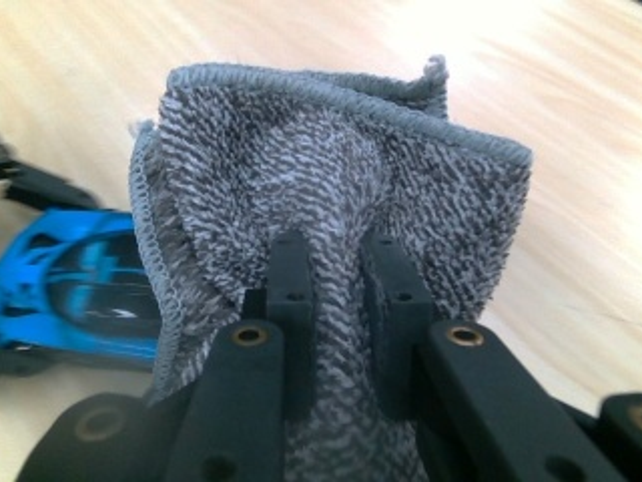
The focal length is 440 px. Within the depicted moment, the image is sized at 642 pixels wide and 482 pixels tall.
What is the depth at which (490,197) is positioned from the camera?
0.307ft

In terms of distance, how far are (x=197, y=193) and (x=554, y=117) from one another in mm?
227

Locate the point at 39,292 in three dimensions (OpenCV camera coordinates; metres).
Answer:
(-0.115, 0.021, 0.170)

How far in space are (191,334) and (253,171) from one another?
3.7cm

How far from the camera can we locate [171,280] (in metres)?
0.09

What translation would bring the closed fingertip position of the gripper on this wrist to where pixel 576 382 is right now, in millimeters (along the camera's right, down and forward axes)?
(104, 52, 74)

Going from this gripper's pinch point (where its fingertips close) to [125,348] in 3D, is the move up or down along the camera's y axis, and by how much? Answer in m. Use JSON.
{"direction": "down", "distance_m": 0.035}

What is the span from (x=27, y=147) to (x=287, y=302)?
231 millimetres

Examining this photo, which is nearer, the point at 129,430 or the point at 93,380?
the point at 129,430

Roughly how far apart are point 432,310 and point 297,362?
0.02m

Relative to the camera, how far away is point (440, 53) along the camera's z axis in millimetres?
264

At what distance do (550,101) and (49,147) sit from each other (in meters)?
0.28

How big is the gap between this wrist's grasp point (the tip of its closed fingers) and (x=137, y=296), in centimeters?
9.5

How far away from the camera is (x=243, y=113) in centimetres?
9.4

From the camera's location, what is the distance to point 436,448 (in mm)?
66

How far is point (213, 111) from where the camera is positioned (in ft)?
0.30

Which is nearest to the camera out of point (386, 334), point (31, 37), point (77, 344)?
point (386, 334)

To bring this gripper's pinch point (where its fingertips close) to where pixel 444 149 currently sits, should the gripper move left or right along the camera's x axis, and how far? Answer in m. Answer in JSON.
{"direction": "right", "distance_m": 0.024}

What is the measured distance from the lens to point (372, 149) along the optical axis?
0.10 m

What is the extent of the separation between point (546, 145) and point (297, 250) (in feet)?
0.67

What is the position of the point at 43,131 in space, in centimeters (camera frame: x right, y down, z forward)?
(-15.6, -6.1, 23.3)

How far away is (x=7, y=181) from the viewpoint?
0.18 meters

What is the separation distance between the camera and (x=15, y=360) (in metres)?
0.15

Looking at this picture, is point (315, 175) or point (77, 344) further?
point (77, 344)

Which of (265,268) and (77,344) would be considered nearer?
(265,268)

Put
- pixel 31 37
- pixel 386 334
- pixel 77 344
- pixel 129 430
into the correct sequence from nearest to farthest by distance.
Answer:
pixel 129 430 → pixel 386 334 → pixel 77 344 → pixel 31 37

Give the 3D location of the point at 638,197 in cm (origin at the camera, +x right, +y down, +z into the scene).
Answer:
(15.8, -2.2, 22.7)
